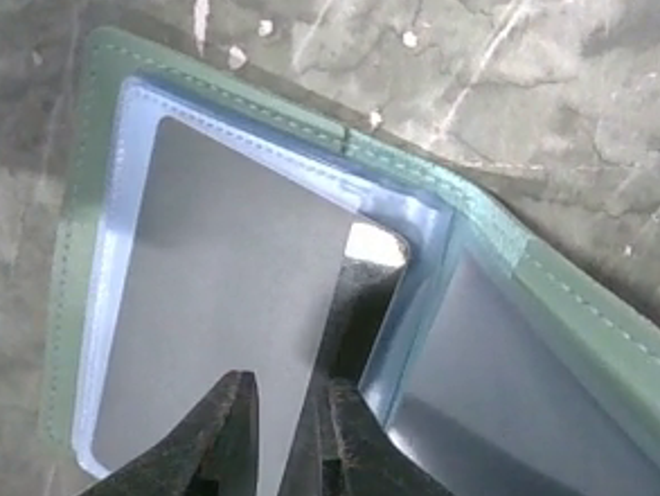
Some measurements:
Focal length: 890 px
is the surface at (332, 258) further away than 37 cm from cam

No

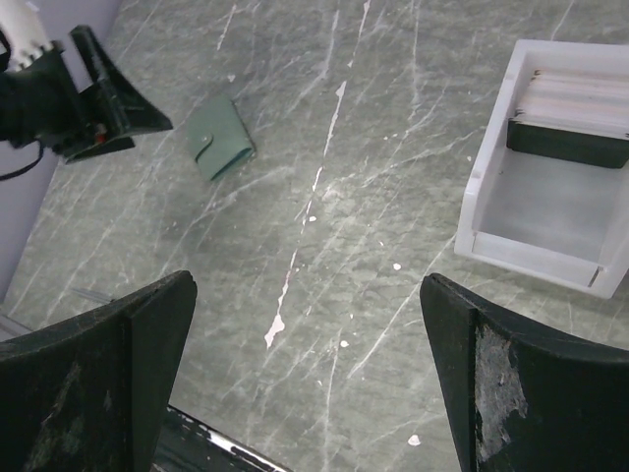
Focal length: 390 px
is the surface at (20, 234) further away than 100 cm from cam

No

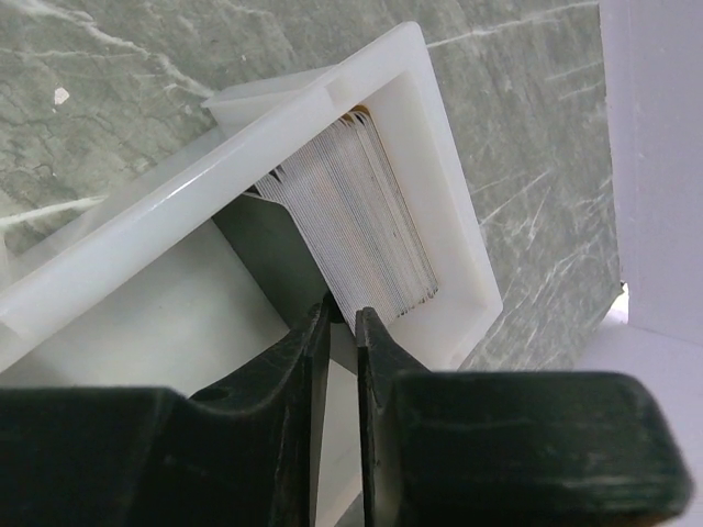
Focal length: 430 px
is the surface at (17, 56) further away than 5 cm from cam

Yes

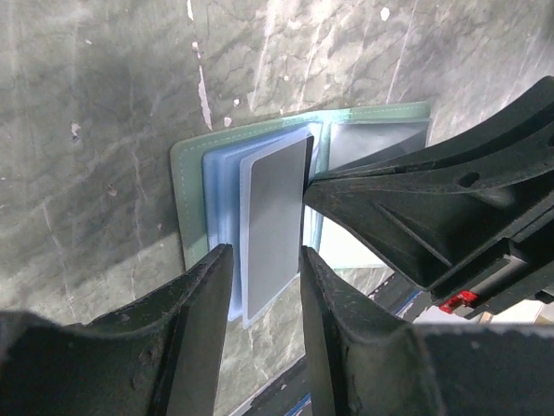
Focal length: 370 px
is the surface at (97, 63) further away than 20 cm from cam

No

